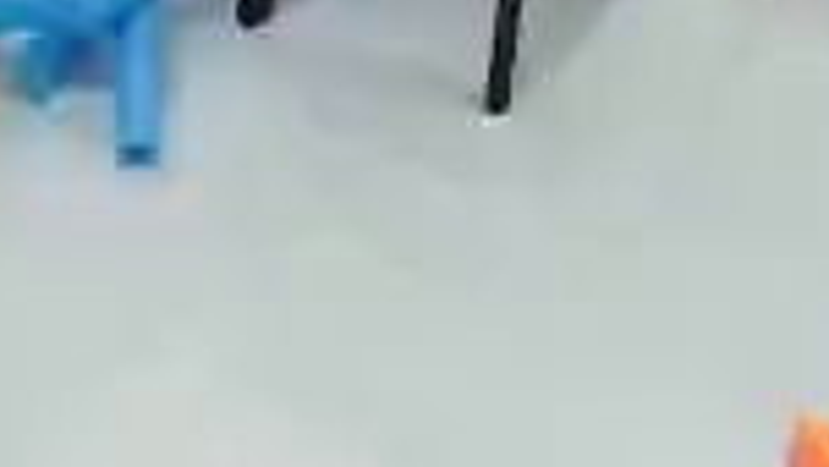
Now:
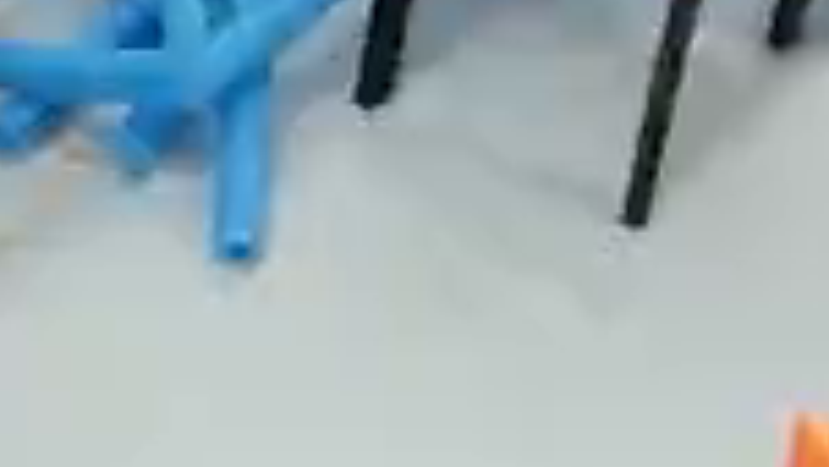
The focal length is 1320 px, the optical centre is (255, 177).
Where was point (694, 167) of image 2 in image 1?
[549, 62]
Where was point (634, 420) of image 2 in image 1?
[504, 272]
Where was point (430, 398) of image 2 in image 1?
[323, 267]
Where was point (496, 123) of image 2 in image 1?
[368, 32]
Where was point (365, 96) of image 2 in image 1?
[246, 13]
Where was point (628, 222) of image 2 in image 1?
[491, 110]
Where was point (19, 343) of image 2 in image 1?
out of view
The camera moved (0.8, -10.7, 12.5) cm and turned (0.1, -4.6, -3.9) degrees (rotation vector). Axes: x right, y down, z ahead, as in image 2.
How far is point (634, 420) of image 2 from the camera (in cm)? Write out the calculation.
In image 1: (504, 272)
Lens distortion: small
With the camera's turn undone = (504, 272) rotated by (-0.1, 4.6, 3.9) degrees = (608, 297)
Parallax in y = 297 − 420 = -123 px
Pixels from centre = 297 − 177 = 120 px
Depth = (focal length × move down − pixels from centre × move ahead) / parallax = (1320 × (-10.7) − 120 × 12.5) / (-123) = (-14124 − 1500) / (-123) = -15624 / (-123) = 127.0 cm
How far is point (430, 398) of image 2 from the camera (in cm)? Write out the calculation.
In image 1: (323, 267)
Lens distortion: small
With the camera's turn undone = (323, 267) rotated by (-0.1, 4.6, 3.9) degrees = (423, 278)
Parallax in y = 278 − 398 = -120 px
Pixels from centre = 278 − 177 = 101 px
Depth = (focal length × move down − pixels from centre × move ahead) / parallax = (1320 × (-10.7) − 101 × 12.5) / (-120) = (-14124 − 1262.5) / (-120) = -15386.5 / (-120) = 128.2 cm
